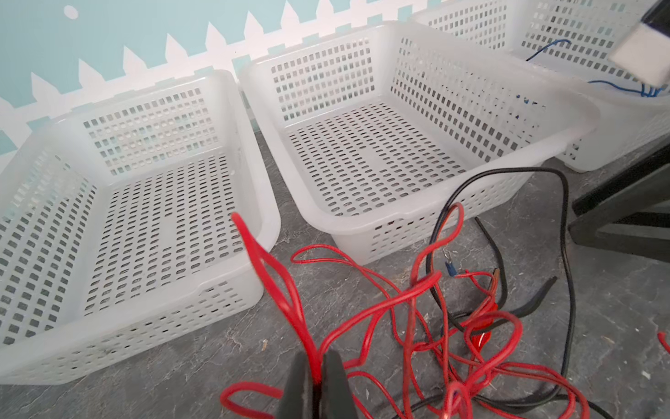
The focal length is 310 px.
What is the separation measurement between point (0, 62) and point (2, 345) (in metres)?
0.339

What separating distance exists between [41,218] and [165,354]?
0.206 m

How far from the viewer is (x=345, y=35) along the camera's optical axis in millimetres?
464

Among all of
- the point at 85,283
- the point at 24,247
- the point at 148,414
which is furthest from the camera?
the point at 85,283

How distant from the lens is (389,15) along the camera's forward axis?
0.530 metres

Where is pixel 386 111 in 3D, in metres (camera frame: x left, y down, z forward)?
(-0.080, -0.145, 0.488)

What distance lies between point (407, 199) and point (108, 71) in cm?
45.1

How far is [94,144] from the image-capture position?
407 mm

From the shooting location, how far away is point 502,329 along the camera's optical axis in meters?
0.262

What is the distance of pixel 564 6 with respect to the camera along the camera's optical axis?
49.6 cm

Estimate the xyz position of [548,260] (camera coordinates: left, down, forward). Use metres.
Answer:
(-0.194, 0.043, 0.299)

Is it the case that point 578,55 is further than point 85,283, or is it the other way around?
point 578,55

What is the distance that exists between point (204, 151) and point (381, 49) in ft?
1.039

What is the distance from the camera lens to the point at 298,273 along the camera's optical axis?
0.312 m

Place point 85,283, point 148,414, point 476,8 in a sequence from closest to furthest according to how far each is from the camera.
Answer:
1. point 148,414
2. point 85,283
3. point 476,8

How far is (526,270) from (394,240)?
12.3cm

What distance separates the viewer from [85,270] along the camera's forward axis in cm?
33.2

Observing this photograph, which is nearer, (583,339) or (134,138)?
(583,339)

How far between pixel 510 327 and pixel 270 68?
409 mm

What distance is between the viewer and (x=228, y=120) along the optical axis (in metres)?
0.442

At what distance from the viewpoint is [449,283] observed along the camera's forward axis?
0.292 meters

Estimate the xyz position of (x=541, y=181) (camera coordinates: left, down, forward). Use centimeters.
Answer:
(-23.1, -3.0, 36.4)

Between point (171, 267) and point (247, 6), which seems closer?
point (171, 267)
